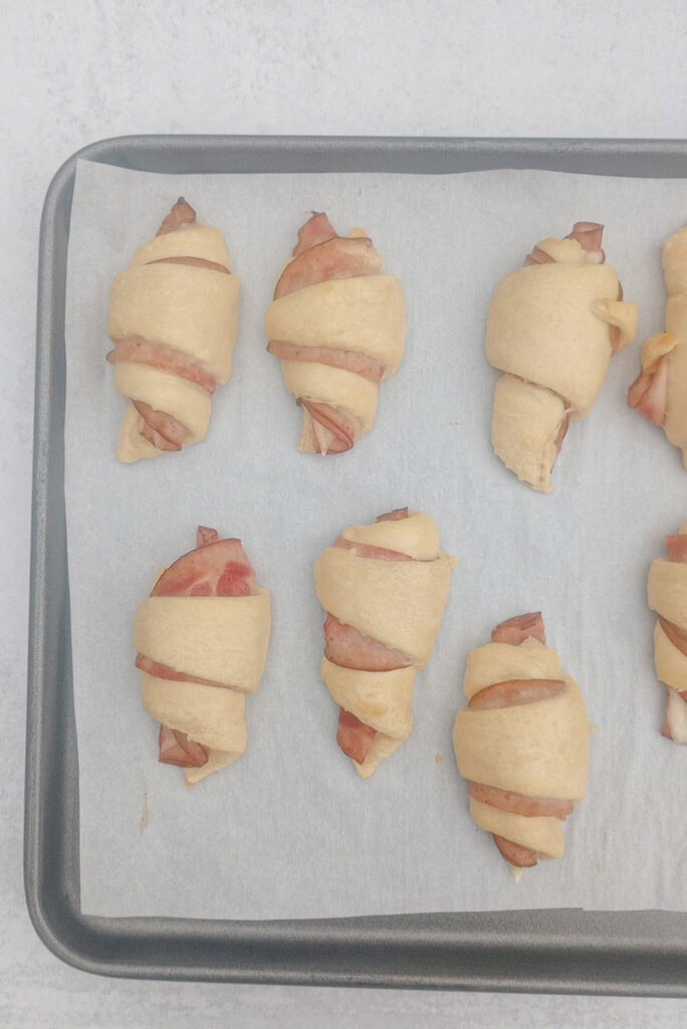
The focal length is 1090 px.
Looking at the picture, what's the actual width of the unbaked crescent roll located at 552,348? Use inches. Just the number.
2

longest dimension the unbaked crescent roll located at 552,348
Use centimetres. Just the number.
10

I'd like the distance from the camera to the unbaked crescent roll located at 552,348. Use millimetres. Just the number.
409

